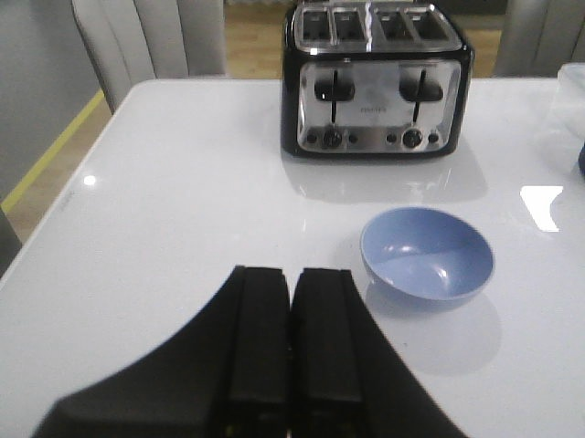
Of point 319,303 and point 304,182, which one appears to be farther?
point 304,182

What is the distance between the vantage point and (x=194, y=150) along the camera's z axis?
0.714 m

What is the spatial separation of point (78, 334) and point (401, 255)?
1.170ft

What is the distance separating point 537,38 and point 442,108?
1173mm

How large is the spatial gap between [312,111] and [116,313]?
0.358m

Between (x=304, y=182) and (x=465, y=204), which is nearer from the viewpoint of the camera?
(x=465, y=204)

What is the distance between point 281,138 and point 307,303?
0.592m

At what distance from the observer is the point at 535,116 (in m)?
0.778

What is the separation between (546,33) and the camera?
60.25 inches

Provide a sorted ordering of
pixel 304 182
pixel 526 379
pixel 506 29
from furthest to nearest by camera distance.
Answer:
pixel 506 29 > pixel 304 182 > pixel 526 379

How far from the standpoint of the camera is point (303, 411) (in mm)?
73

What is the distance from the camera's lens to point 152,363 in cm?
7.4

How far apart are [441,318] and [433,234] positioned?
9.9 centimetres

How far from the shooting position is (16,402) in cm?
40.1

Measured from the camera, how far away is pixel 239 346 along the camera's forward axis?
0.084 meters

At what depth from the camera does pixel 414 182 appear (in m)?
0.641

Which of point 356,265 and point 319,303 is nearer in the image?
point 319,303

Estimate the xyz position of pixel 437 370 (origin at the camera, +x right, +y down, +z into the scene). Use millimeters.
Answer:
(134, 159, 419)

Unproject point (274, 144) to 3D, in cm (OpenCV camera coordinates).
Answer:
(-3.0, -8.8, 72.5)

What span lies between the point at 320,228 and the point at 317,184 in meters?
0.091

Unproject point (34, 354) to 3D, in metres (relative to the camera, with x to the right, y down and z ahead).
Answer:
(-0.252, 0.152, 0.439)

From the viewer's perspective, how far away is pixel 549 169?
25.98 inches

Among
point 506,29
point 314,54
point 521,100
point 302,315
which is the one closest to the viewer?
point 302,315
